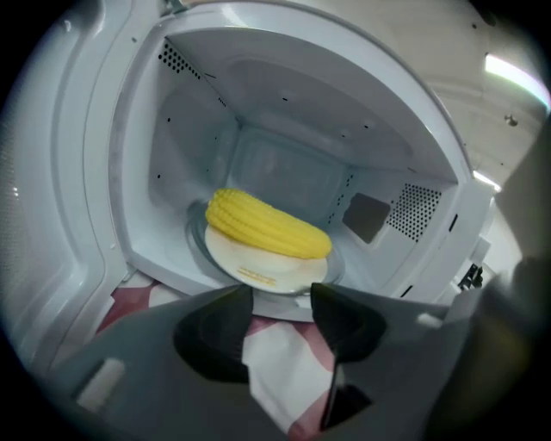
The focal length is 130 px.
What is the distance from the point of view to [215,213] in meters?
0.133

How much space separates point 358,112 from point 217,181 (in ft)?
0.905

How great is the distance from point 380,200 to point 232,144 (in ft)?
1.041

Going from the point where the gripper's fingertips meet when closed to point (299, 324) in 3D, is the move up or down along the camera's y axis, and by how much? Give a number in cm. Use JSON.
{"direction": "down", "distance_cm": 6.6}

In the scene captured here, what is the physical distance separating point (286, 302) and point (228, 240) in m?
0.078

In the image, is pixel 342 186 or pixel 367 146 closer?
pixel 367 146

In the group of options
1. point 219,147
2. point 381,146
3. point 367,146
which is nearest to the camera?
point 381,146

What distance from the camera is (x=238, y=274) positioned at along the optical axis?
0.310 ft

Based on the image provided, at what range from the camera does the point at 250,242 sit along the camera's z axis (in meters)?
0.126

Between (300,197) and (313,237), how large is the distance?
206 mm

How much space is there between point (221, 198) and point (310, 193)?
25.0cm

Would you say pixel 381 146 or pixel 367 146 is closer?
pixel 381 146

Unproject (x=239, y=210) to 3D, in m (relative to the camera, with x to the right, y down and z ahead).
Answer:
(-0.038, -0.009, 0.125)

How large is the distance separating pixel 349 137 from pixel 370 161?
74mm

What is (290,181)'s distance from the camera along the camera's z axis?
0.321 metres

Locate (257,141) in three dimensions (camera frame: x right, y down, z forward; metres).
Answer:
(-0.047, -0.188, 0.281)

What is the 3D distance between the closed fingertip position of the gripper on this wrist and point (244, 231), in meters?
0.063

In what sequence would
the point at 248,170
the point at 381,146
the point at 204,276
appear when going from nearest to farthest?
the point at 204,276 < the point at 381,146 < the point at 248,170

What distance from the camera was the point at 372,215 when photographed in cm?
19.2

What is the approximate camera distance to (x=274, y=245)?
132 mm

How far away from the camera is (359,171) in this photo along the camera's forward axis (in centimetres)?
26.3

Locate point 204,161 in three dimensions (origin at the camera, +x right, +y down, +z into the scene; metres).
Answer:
(-0.123, -0.098, 0.190)

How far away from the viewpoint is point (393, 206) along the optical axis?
0.153 m

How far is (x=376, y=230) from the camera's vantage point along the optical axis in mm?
173

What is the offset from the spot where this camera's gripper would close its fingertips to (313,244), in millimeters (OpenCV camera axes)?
(33, -26, 32)

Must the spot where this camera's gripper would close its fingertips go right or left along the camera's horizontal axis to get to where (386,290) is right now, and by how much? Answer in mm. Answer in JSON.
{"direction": "right", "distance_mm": 123}

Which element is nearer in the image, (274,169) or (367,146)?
(367,146)
